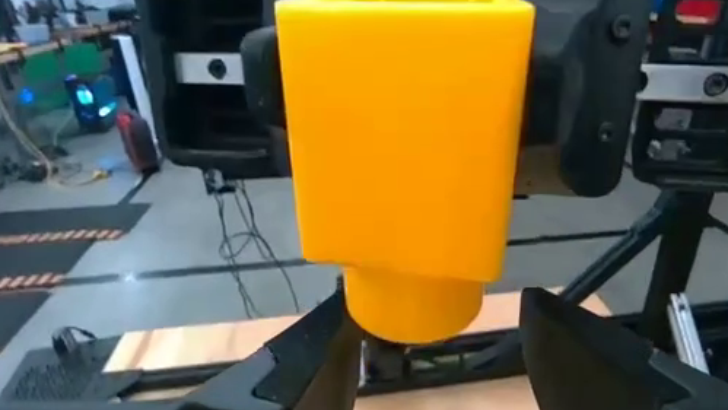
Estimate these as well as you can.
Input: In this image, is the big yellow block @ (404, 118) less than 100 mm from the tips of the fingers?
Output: yes
